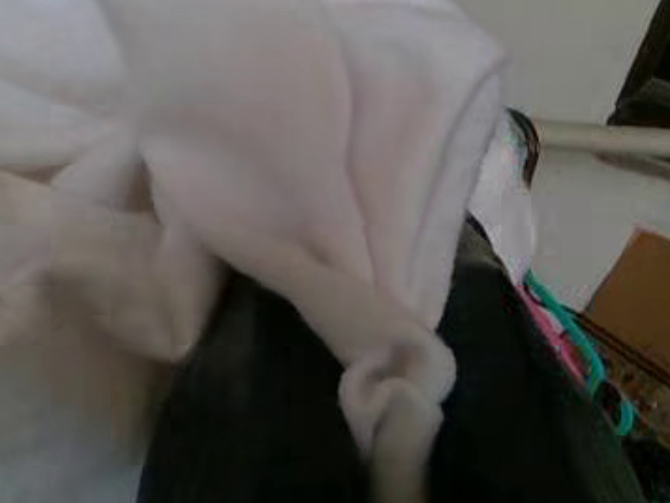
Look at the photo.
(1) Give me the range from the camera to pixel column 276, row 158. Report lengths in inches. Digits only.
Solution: 2.6
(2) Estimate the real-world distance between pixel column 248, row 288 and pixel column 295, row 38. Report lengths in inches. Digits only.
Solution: 0.9
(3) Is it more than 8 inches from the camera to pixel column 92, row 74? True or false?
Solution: False
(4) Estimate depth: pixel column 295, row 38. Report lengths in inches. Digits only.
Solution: 2.7
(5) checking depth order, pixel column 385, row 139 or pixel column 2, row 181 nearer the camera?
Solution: pixel column 385, row 139
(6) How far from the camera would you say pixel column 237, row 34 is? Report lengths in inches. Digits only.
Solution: 2.8
